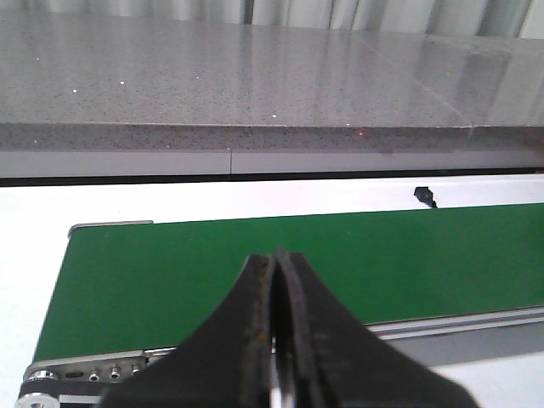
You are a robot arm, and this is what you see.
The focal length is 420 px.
Can you tell how far pixel (332,361) is from the camera? Tell me briefly. -> The estimated depth of pixel (332,361) from the camera is 6.6cm.
Looking at this photo, what's the depth of pixel (11,304)? Tell me briefly. -> The distance between the lens and pixel (11,304) is 41.5cm.
Work out how far pixel (518,376) is from pixel (478,245). Tell me briefly. -> The Euclidean distance from pixel (518,376) to pixel (478,245) measures 12.8cm.
is pixel (197,278) nearer to camera compared to pixel (478,245) -> yep
I need to know: is pixel (203,182) nearer the camera than pixel (518,376) is? -> nope
Find the distance between pixel (105,89) and the camera. Tell me briefly. -> By my estimate, pixel (105,89) is 65.2cm from the camera.
Distance from pixel (11,304) to pixel (203,182)? Tell me briefly. -> Taking depth into account, pixel (203,182) and pixel (11,304) are 29.1cm apart.
